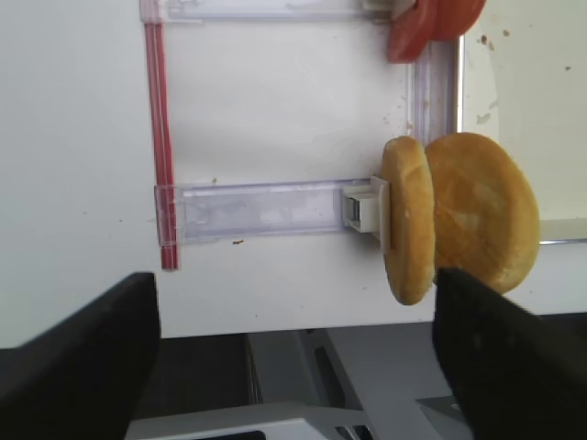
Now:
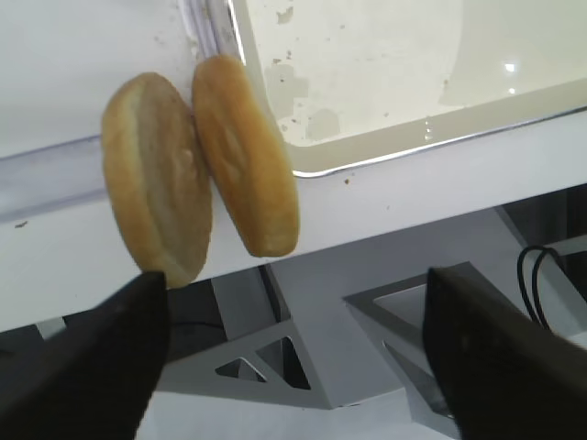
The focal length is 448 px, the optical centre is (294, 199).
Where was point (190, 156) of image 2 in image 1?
hidden
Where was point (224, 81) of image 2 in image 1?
[485, 147]
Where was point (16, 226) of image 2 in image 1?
[233, 243]
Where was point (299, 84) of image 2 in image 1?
hidden
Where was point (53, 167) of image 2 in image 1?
[279, 200]
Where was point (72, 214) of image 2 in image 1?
[279, 242]
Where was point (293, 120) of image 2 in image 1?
hidden
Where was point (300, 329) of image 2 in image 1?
[374, 423]
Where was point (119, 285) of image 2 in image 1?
[293, 315]
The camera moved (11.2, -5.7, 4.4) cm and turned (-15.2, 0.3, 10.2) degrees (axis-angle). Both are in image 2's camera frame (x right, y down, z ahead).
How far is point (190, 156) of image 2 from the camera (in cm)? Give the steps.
Same point in image 1: hidden, so can't triangulate
Estimated depth ≈ 20.6 cm
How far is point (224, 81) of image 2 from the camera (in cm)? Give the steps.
Same point in image 1: (485, 147)
Lens distortion: small
Without the rotation = (485, 147) rotated by (15.2, -0.3, -10.2) degrees = (473, -16)
Disparity in x = 473 - 224 = 249 px
Pixels from centre = 473 - 294 = 179 px
Depth = (focal length × move right - pixels from centre × move ahead) / disparity = (448 × 11.2 - 179 × 4.4) / 249 = (5017.6 - 787.6) / 249 = 4230 / 249 = 17.0 cm
